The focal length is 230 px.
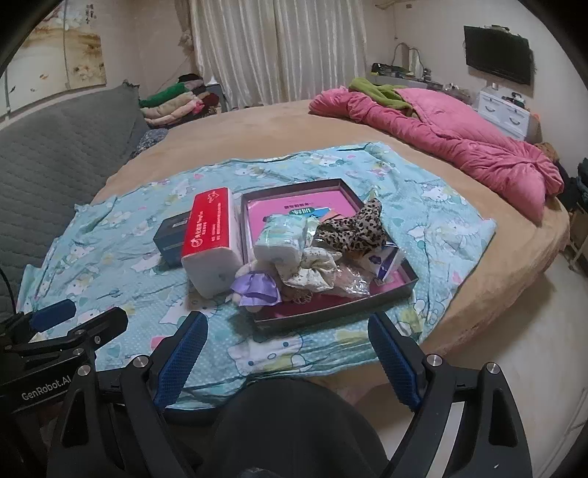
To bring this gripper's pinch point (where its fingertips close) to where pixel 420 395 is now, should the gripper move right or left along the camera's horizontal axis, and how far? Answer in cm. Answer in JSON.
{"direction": "right", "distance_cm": 4.5}

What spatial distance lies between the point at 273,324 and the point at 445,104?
1204 mm

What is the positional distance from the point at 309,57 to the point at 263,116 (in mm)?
1888

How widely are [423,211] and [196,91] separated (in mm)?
2465

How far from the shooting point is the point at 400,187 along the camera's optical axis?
46.6cm

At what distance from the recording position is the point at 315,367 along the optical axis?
252mm

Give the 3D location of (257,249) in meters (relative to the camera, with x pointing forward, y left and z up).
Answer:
(0.259, 0.037, 0.003)

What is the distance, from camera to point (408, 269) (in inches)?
11.66

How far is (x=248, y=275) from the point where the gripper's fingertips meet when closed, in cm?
15.2

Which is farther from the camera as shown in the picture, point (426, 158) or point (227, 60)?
point (227, 60)

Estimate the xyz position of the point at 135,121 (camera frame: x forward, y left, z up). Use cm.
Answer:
(121.3, 118.1, 99.5)

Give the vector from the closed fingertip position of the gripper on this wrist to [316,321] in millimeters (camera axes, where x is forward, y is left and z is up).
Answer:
(146, -32, -52)

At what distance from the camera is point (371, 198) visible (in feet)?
1.458

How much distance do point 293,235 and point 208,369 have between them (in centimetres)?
20.2

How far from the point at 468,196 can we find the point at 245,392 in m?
0.653

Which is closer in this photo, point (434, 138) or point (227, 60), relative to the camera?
point (434, 138)

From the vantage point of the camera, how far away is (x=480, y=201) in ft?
1.414

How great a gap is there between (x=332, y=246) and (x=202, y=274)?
18.0cm

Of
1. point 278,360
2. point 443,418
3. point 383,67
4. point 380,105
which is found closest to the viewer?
point 443,418

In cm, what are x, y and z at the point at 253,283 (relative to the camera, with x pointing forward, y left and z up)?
(25.8, 4.2, -3.6)

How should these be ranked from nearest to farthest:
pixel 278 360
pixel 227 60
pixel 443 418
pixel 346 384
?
pixel 443 418 → pixel 278 360 → pixel 346 384 → pixel 227 60

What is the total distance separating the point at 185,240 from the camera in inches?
11.74

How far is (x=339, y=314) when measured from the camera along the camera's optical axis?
0.903 feet

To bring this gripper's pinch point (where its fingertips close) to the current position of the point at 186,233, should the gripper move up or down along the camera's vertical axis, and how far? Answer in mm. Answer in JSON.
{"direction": "up", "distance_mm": 64}

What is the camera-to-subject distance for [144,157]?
982mm

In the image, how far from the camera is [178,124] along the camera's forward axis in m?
1.579

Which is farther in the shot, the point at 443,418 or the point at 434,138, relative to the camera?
the point at 434,138
